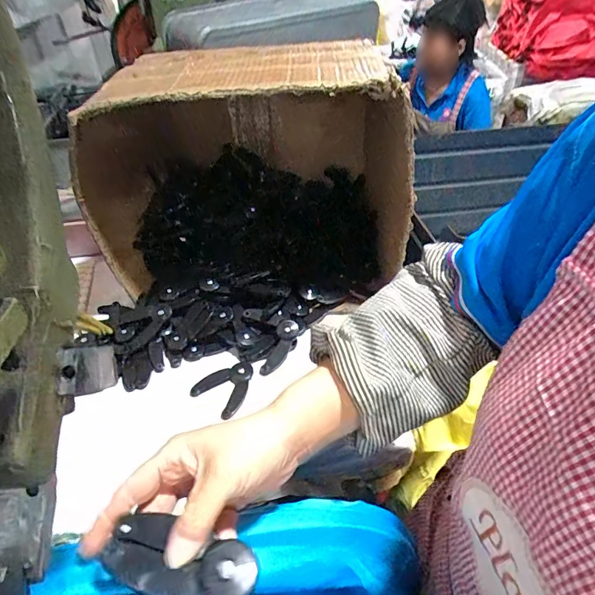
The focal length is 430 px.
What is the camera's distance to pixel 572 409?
0.656 ft

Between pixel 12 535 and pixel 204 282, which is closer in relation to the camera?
pixel 12 535

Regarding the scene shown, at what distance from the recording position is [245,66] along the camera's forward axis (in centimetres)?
61.1

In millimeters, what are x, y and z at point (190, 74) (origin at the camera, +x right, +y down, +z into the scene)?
(-152, -315, 609)

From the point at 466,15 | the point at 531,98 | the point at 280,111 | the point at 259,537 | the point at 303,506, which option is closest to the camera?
the point at 259,537

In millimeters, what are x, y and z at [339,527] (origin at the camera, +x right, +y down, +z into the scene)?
(33, 183, 344)

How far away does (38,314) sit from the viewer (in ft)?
0.578

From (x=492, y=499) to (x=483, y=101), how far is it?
1844 mm

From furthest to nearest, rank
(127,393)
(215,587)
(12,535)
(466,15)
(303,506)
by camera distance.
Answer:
(466,15) > (127,393) > (303,506) > (215,587) > (12,535)

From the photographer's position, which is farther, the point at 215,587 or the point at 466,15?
the point at 466,15

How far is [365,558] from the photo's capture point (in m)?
0.359

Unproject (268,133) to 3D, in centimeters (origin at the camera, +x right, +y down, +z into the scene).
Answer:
(-5.5, -31.0, 81.8)

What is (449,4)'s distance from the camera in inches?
62.45

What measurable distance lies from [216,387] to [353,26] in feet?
2.962

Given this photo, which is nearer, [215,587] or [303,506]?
[215,587]

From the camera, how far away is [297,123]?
82.8 cm

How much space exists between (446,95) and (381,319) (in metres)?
1.672

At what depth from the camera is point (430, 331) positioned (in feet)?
1.167

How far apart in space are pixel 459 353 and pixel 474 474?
10.4 centimetres

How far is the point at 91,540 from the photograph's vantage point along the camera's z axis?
0.263 metres

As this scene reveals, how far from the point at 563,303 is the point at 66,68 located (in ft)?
6.262

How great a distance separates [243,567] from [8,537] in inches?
5.05

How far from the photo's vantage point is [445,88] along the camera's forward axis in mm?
1700
